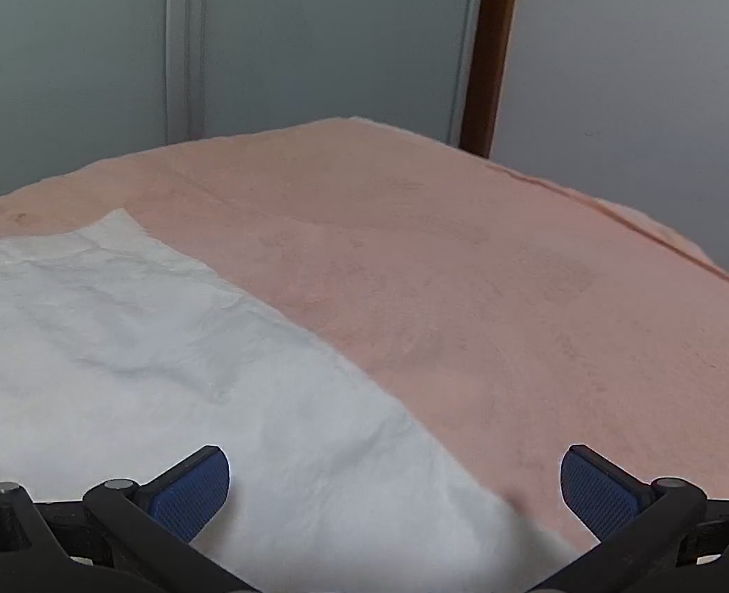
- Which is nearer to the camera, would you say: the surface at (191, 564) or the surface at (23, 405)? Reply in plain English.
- Should be the surface at (191, 564).
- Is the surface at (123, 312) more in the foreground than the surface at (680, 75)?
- Yes
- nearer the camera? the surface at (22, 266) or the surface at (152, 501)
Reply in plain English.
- The surface at (152, 501) is closer to the camera.
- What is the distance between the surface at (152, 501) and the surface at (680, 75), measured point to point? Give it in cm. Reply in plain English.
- My estimate is 131.3 cm.
